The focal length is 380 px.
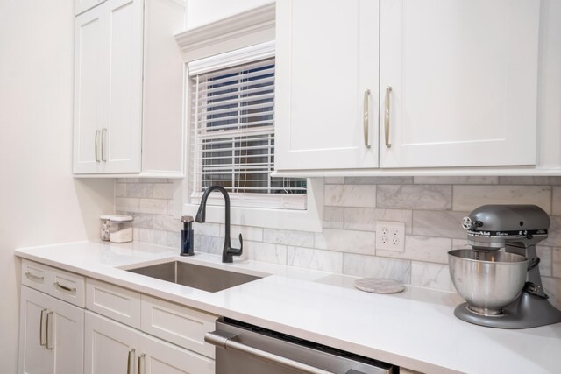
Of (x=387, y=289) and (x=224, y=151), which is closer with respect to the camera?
(x=387, y=289)

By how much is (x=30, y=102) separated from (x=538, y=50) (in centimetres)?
257

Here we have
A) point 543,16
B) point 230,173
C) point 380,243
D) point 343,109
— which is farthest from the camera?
point 230,173

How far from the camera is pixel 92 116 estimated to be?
2.39m

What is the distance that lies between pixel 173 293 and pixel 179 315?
85 mm

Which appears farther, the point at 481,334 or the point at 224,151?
the point at 224,151

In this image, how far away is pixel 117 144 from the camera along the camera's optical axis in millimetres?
2236

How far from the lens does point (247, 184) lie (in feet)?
7.00

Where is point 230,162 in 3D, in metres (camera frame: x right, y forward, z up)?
(-0.29, 2.21, 0.14)

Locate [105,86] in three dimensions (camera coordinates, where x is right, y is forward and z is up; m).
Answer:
(-1.05, 2.30, 0.61)

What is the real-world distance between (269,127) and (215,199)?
553 mm

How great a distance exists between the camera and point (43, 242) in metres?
2.39

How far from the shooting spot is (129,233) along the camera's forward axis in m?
2.59

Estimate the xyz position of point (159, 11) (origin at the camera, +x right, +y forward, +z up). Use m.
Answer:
(-0.69, 2.18, 1.00)

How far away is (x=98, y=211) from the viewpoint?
2701 mm

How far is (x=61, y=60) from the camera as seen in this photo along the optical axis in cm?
247

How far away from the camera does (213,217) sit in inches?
85.7

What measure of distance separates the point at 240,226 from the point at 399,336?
1.20m

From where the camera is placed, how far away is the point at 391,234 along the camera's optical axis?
62.1 inches

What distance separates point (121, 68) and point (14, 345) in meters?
1.76

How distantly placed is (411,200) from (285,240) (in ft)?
2.15

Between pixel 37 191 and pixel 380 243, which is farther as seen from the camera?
pixel 37 191

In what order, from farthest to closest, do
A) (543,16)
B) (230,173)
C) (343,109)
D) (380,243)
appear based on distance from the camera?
(230,173), (380,243), (343,109), (543,16)
